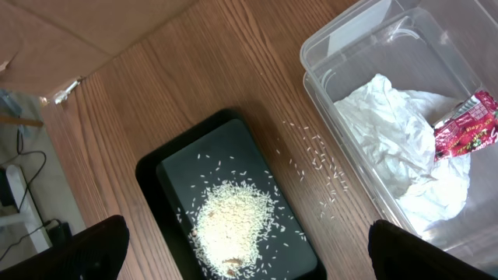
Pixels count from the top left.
Compute the distance between the fingertips and the black tray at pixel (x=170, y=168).
Approx. 13.4 in
